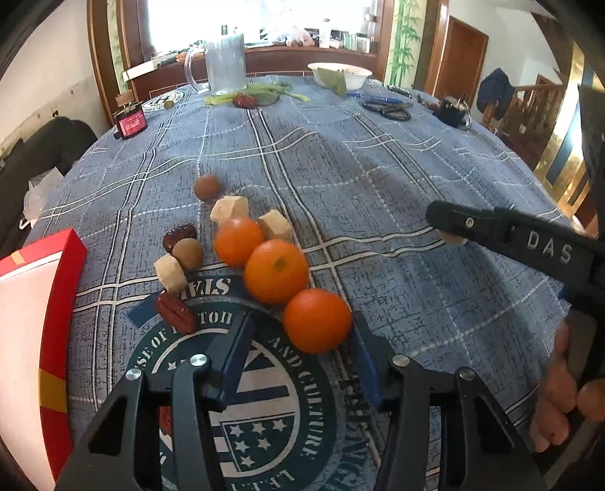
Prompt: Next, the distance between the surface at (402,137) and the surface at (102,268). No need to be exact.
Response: I'd say 0.38 meters.

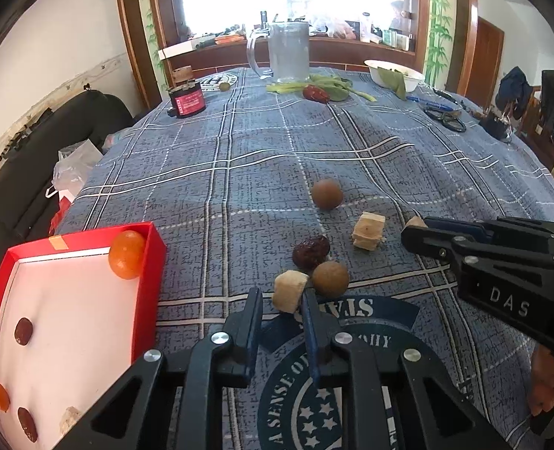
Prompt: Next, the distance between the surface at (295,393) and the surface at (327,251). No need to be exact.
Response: I'd say 0.09 meters.

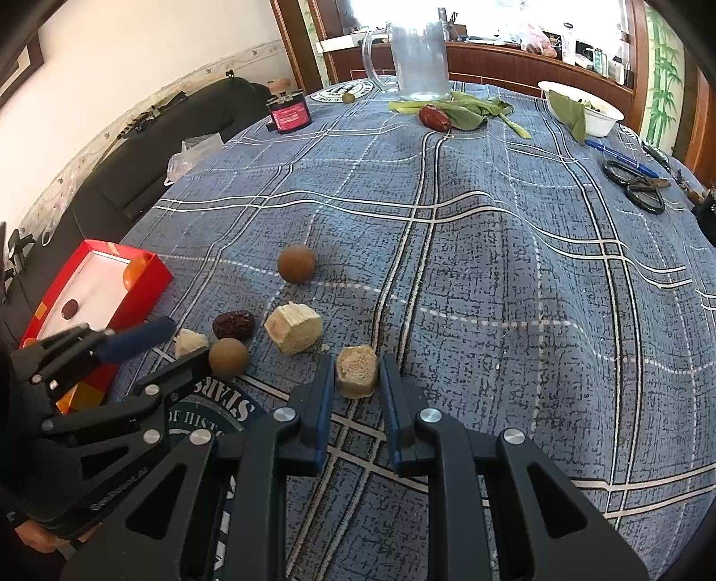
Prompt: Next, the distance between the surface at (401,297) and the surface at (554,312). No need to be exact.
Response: I'd say 0.08 meters.

